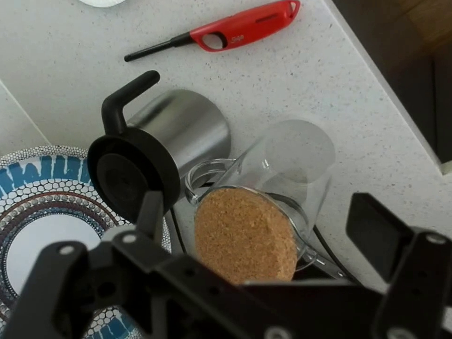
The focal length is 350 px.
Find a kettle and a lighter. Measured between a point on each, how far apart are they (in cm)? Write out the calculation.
Kettle: at (194, 126), depth ≈ 49.7 cm
Lighter: at (255, 26), depth ≈ 42.0 cm
Gap across the image ≈ 13.4 cm
Depth gap = 49.7 - 42.0 = 7.7 cm
Distance = sqrt(gap across the image^2 + depth gap^2) = sqrt(13.4^2 + 7.7^2) = 15.5 cm
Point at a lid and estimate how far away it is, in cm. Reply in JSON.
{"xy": [244, 235], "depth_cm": 30.8}
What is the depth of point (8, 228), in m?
0.637
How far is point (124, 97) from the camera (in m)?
0.439
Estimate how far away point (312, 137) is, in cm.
47.5
